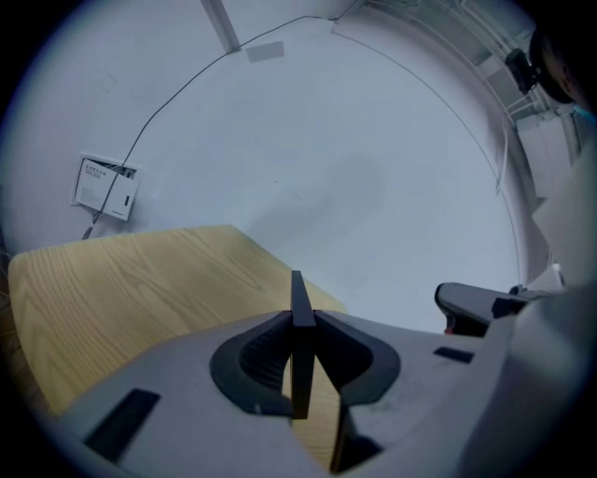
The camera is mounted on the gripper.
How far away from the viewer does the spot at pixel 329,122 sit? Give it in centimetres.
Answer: Around 47.7 centimetres.
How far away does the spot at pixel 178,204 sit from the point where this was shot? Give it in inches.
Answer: I'd say 20.9 inches.
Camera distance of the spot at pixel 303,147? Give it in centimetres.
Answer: The depth is 49.5 centimetres.
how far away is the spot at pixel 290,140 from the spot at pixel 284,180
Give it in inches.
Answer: Just about 6.7 inches.
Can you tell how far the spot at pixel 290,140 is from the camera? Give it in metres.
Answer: I'd say 0.491 metres.
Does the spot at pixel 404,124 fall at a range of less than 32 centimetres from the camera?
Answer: no
